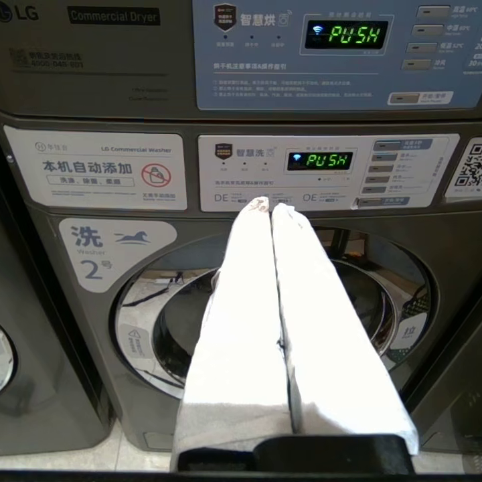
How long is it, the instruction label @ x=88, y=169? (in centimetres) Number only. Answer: 18.3
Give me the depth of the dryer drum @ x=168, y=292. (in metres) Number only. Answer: 0.649
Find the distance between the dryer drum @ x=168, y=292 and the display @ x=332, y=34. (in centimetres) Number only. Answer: 41.1
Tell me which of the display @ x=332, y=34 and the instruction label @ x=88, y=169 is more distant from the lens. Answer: instruction label
